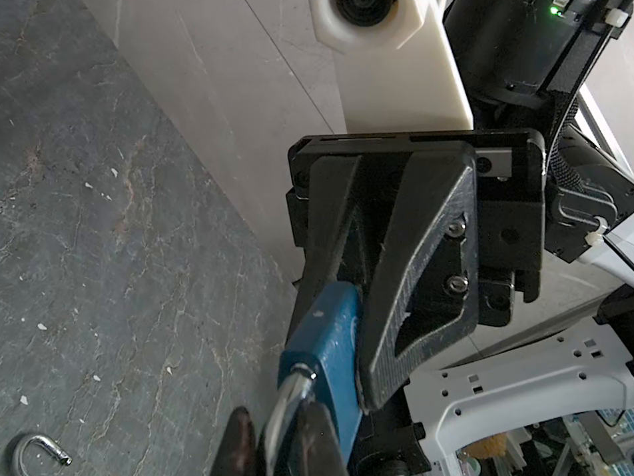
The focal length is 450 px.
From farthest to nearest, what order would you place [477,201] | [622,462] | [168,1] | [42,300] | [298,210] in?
[622,462] → [168,1] → [42,300] → [298,210] → [477,201]

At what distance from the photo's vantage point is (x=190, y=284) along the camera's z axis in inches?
19.87

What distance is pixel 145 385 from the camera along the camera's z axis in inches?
15.31

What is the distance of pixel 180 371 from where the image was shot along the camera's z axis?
0.431 meters

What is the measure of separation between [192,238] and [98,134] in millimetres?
157

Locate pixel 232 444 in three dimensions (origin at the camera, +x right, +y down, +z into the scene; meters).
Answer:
(-0.016, 0.035, 0.086)

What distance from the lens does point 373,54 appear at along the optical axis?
16.0 centimetres

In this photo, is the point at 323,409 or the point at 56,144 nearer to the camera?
the point at 323,409

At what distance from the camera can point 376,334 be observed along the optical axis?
0.127 m

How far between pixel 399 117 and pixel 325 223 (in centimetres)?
5.6

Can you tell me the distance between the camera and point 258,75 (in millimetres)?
650

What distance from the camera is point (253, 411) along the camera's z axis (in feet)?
1.649

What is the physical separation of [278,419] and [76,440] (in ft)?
0.970

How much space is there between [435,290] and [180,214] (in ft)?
1.422

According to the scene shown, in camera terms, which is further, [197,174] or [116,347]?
[197,174]

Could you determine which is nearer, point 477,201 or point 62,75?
point 477,201

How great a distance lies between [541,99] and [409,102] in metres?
0.096

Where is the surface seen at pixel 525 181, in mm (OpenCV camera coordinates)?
(77, -21, 173)

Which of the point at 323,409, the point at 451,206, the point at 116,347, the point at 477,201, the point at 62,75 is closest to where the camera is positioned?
the point at 323,409

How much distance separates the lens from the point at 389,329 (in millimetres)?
130

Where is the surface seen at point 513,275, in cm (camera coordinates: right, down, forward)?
(7.7, 1.2, 18.7)

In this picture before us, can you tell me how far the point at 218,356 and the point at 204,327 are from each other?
0.033 meters

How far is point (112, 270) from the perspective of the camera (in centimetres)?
41.1
